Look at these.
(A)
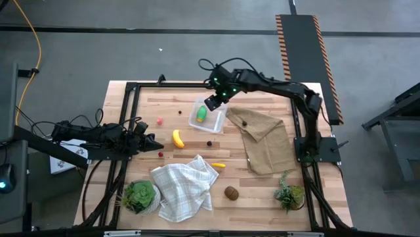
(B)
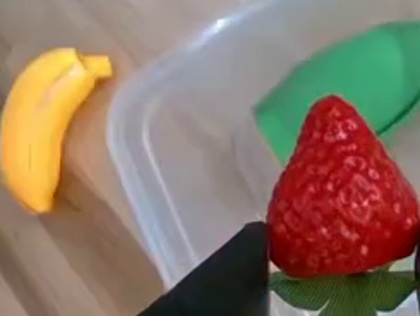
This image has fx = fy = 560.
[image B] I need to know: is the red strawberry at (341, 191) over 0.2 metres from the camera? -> No.
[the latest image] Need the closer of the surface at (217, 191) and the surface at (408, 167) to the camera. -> surface at (408, 167)
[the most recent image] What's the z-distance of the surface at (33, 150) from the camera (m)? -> 0.324
